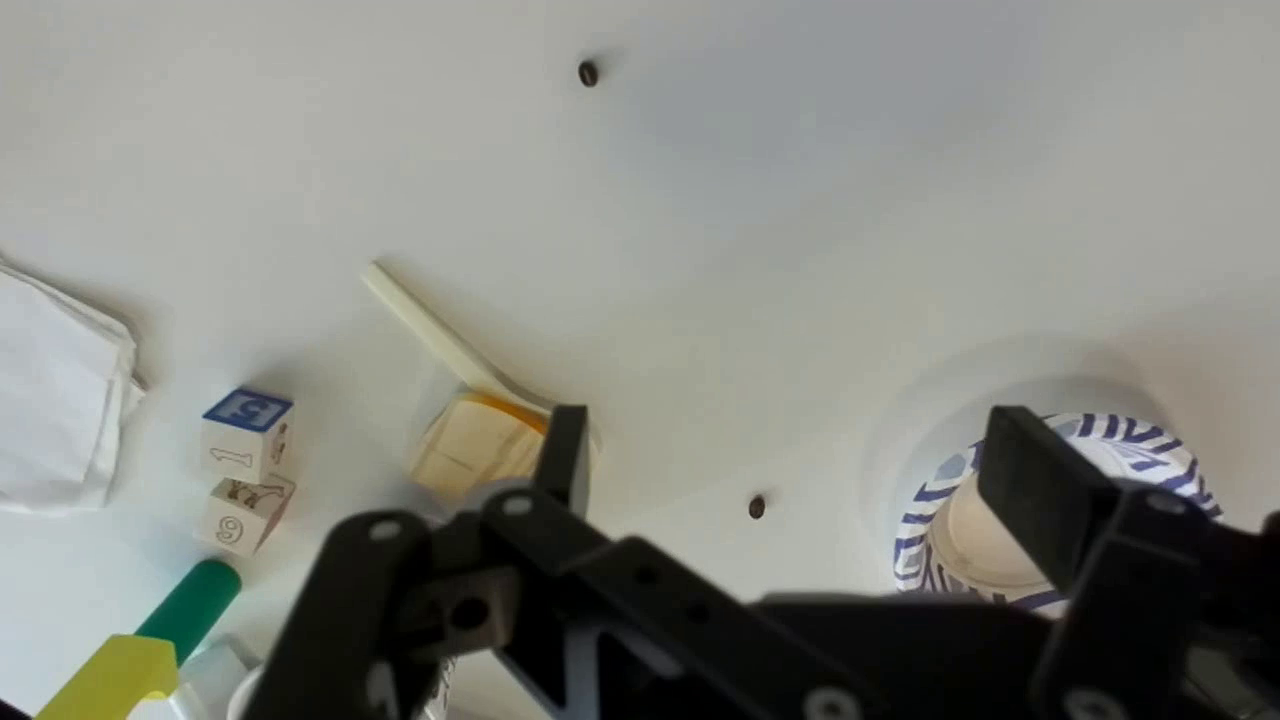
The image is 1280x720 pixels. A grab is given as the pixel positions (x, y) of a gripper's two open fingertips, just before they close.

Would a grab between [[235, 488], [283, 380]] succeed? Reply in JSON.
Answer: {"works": false, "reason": "blocked"}

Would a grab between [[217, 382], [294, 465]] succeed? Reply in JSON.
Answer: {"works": true}

